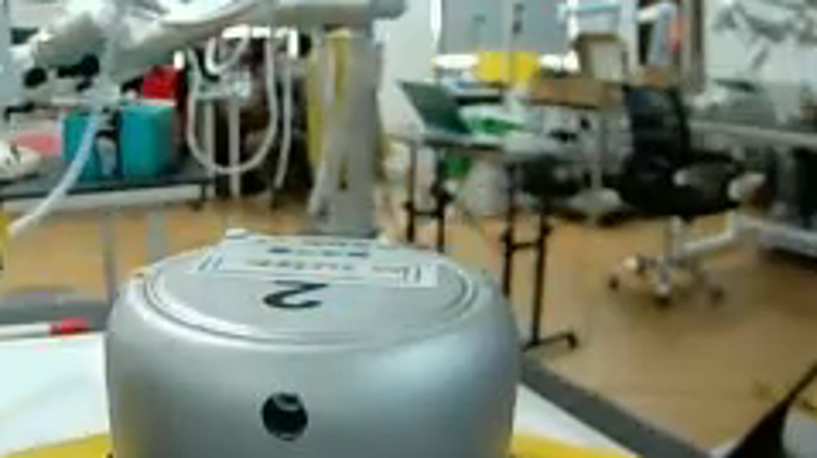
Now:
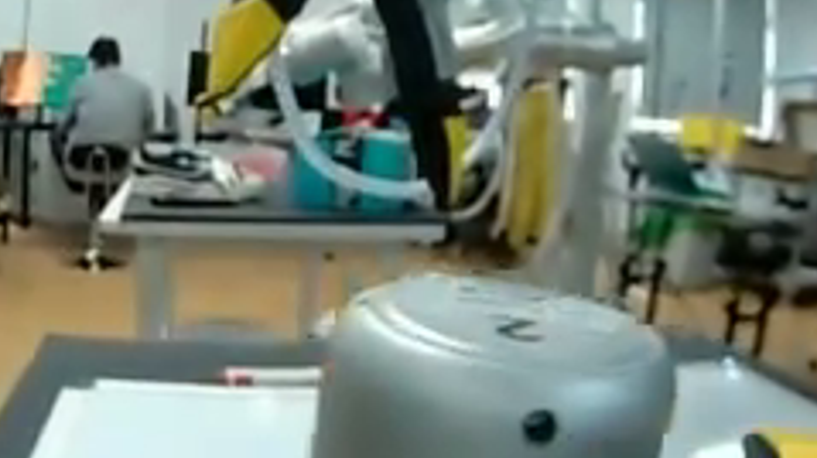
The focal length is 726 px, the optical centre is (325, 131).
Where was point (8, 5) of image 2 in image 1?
out of view
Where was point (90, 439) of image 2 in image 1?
out of view
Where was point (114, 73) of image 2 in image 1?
out of view
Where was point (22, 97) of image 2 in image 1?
out of view
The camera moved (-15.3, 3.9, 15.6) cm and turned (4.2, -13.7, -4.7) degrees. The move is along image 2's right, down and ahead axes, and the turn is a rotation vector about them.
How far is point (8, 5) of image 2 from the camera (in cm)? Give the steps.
Same point in image 1: out of view, so can't triangulate
Estimated depth ≈ 466.5 cm
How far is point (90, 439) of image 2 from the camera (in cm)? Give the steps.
Same point in image 1: out of view, so can't triangulate
Estimated depth ≈ 42.3 cm
